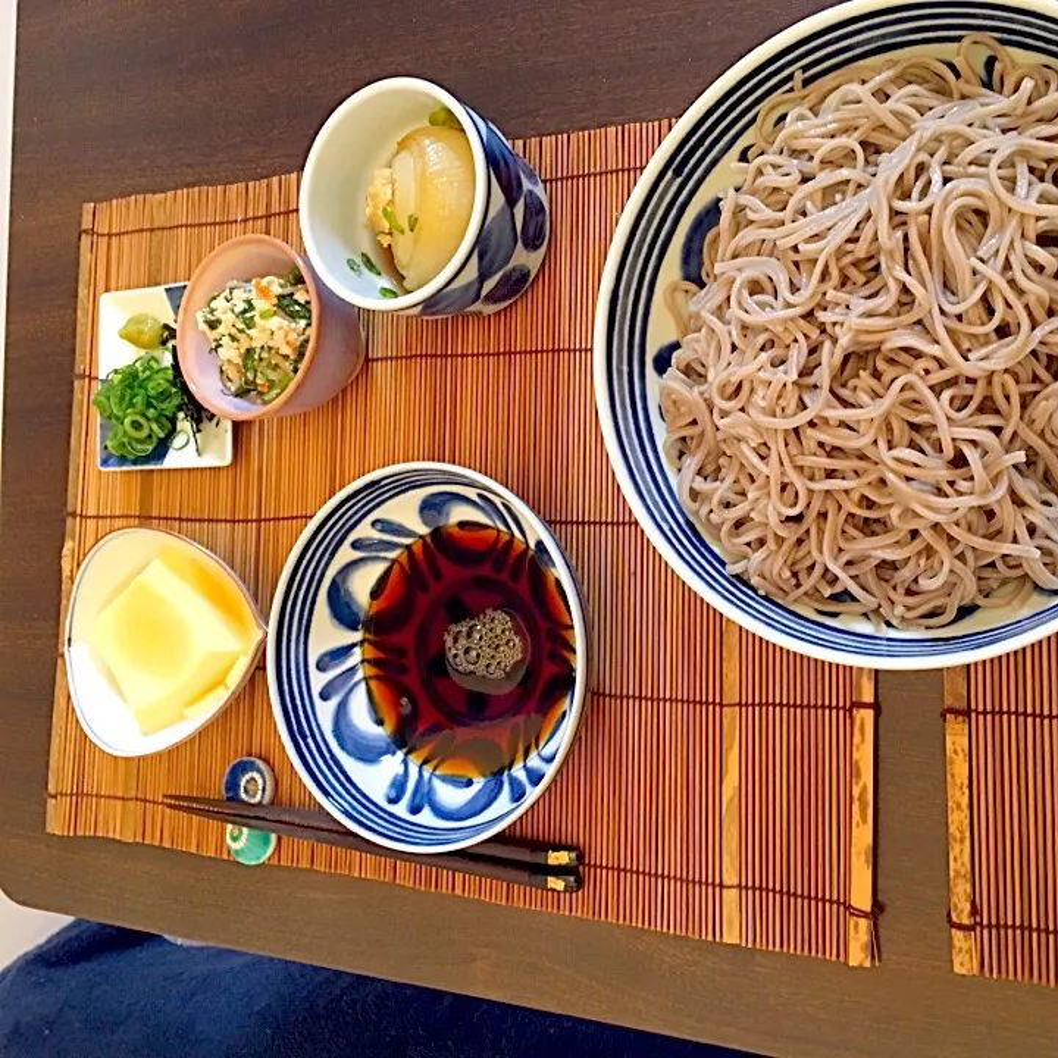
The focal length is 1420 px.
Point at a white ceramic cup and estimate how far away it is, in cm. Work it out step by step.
Pixel: (351, 235)
Edges: (310, 147), (537, 271)
Size in pixels = sqrt((537 - 310)^2 + (271 - 147)^2) = 259 px
Actual size: about 12.1 cm
Distance from the camera = focal length * actual size / size in pixels = 1420 * 12.1 / 259 = 66.3 cm
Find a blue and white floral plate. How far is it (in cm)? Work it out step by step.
Pixel: (337, 672)
Edges: (384, 469), (407, 851)
Size in pixels = sqrt((407 - 384)^2 + (851 - 469)^2) = 383 px
Actual size: about 18.5 cm
Distance from the camera = focal length * actual size / size in pixels = 1420 * 18.5 / 383 = 68.6 cm
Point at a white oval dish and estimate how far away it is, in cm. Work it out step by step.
Pixel: (90, 672)
Edges: (122, 754), (137, 528)
Size in pixels = sqrt((137 - 122)^2 + (754 - 528)^2) = 226 px
Actual size: about 11.8 cm
Distance from the camera = focal length * actual size / size in pixels = 1420 * 11.8 / 226 = 74.1 cm
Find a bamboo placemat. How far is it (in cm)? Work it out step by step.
Pixel: (670, 675)
Edges: (88, 216), (870, 933)
Size in pixels = sqrt((870 - 88)^2 + (933 - 216)^2) = 1061 px
Actual size: about 50.7 cm
Distance from the camera = focal length * actual size / size in pixels = 1420 * 50.7 / 1061 = 67.9 cm
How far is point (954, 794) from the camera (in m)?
0.628
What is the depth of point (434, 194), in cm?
65.5
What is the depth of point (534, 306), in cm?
69.0
